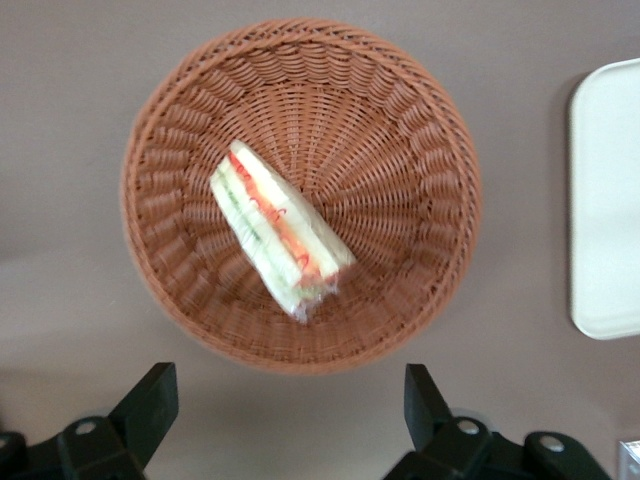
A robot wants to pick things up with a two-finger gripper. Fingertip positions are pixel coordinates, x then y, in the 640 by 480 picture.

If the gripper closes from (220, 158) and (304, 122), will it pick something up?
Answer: No

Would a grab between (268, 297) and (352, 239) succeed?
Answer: Yes

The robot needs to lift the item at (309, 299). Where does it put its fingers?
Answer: [[267, 304], [316, 200]]

